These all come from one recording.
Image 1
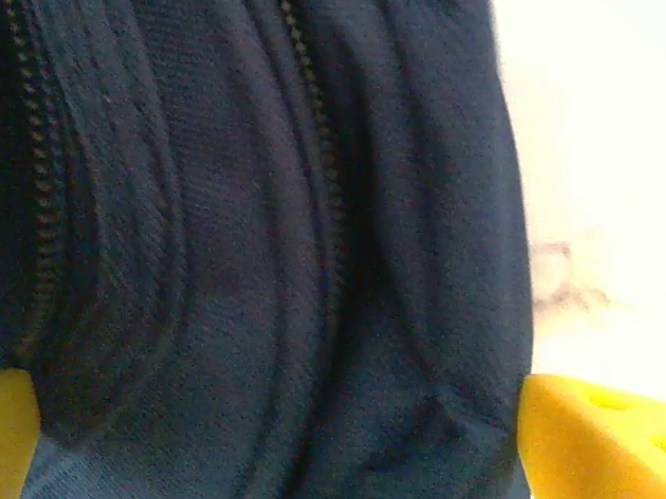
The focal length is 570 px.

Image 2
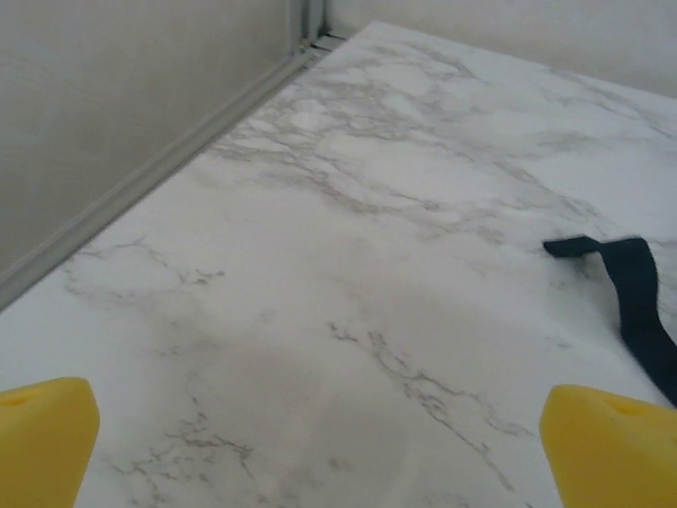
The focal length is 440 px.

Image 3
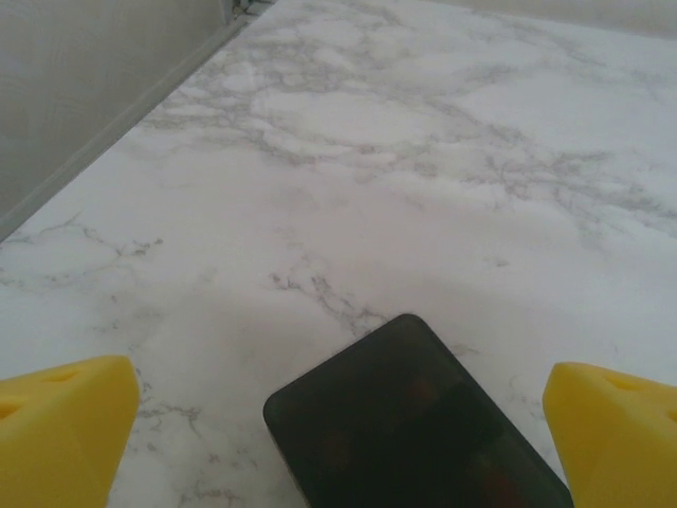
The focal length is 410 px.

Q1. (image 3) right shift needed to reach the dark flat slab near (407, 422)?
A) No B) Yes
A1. B

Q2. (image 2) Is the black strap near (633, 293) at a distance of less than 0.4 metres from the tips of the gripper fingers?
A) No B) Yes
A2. B

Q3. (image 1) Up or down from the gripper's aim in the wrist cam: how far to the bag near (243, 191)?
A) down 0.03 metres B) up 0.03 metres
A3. B

